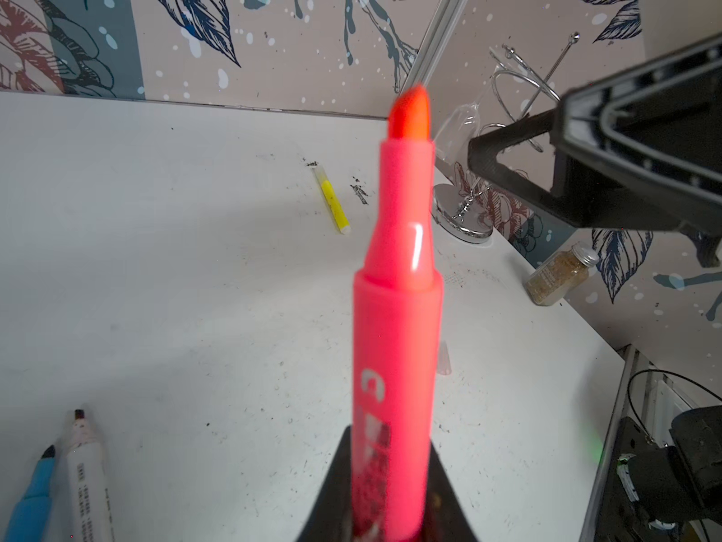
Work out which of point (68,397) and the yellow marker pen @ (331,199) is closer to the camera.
point (68,397)
